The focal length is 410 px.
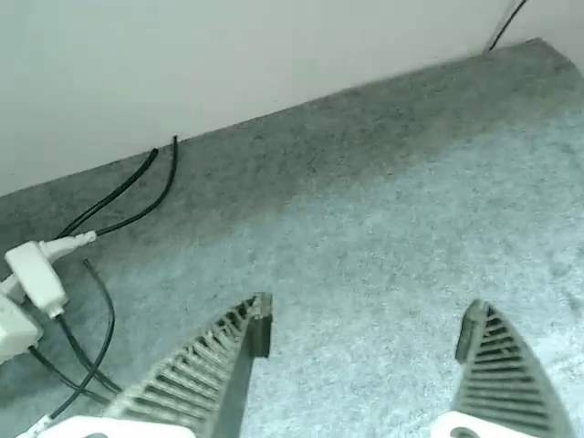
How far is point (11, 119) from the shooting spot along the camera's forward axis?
1.138 ft

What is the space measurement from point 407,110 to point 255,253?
217mm

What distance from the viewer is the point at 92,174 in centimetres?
40.5

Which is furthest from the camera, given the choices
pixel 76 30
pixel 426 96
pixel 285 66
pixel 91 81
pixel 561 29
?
pixel 561 29

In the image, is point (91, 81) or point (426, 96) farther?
point (426, 96)

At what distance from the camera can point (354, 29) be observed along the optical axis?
0.386 meters

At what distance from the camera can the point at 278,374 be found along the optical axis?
311 mm

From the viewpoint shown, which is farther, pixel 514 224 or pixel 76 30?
pixel 514 224

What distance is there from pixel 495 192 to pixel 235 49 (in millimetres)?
265

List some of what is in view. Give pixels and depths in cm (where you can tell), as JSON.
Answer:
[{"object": "white plug", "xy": [35, 274]}, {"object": "pale wall", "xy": [228, 64], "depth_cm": 37.2}]

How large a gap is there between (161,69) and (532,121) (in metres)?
0.357

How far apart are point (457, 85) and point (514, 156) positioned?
10.2 centimetres

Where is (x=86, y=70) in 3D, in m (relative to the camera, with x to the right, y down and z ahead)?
(-0.173, -0.120, 0.332)

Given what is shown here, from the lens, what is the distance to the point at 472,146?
401 millimetres

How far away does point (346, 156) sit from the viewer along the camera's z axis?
0.401m

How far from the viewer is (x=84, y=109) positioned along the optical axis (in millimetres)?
363

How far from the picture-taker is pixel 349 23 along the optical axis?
37.8 cm

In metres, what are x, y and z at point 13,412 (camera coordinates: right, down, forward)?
(-0.210, 0.141, 0.297)
